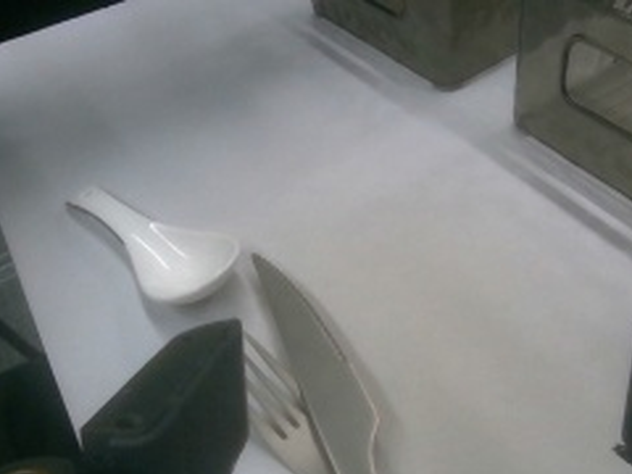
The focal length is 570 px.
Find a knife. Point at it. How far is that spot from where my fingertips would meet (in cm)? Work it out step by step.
Where the fingertips would meet: pixel (429, 349), depth ≈ 11.2 cm
Knife: pixel (341, 406), depth ≈ 19.8 cm
Forward = object depth - fingertip depth = 19.8 - 11.2 = 8.6 cm
Right of the fingertips ≈ -2.4 cm
Down from the fingertips ≈ 2.5 cm
Straight-line distance = √(forward² + right² + down²) = √(8.6² + (-2.4)² + 2.5²) = 9.3 cm
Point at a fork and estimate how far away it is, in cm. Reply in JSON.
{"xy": [277, 412], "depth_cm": 21.0}
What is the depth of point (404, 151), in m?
0.296
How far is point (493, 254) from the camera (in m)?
0.247
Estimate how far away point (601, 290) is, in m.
0.229
